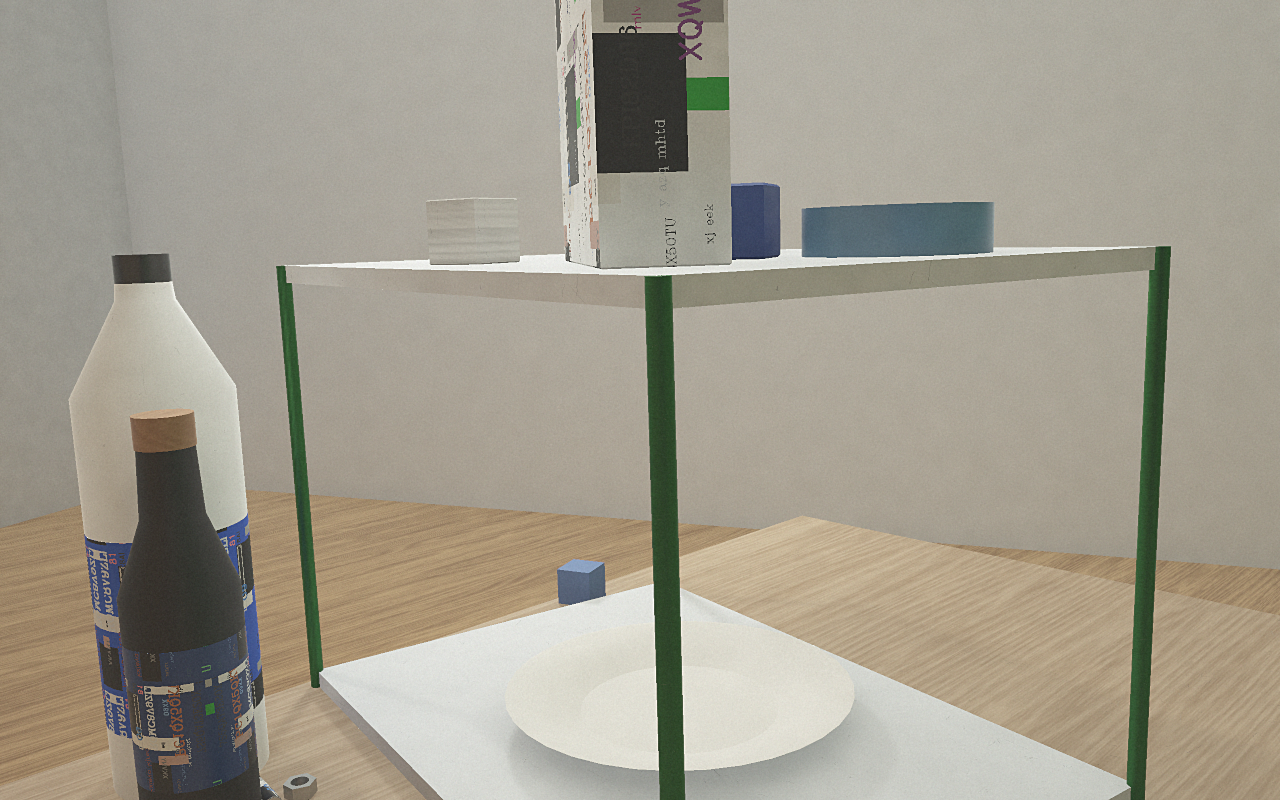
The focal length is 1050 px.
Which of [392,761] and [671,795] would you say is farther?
[392,761]

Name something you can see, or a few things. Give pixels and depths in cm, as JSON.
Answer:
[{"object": "block", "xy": [473, 231], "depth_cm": 57.7}]

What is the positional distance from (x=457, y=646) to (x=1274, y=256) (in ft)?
9.150

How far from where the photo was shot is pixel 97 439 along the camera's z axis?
0.571 meters

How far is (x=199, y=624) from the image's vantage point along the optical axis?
1.737 ft

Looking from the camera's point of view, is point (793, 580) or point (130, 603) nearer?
point (130, 603)

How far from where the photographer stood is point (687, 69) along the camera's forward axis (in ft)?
1.407

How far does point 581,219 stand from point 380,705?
0.378m

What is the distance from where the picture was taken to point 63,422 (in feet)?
13.175

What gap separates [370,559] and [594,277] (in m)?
3.053

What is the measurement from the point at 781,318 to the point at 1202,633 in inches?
101.32

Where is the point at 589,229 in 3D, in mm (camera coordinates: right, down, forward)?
(-22, -76, 467)

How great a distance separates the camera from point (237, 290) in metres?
4.125

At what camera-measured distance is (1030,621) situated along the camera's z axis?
839mm

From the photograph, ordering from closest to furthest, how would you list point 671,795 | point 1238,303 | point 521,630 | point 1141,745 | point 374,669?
point 671,795 → point 1141,745 → point 374,669 → point 521,630 → point 1238,303

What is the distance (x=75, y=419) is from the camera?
0.579 meters

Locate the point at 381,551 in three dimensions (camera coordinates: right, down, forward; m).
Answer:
(-0.824, 0.483, 3.359)

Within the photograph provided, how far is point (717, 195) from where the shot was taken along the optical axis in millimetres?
439
